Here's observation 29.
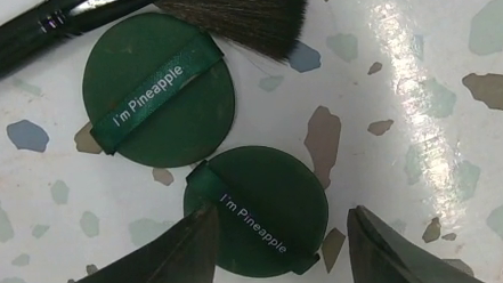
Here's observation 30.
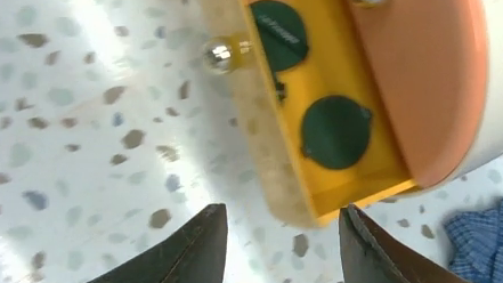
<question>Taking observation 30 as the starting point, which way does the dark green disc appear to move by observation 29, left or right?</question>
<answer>left</answer>
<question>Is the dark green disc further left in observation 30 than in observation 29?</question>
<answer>no</answer>
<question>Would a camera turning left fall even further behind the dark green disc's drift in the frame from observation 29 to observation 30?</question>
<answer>yes</answer>
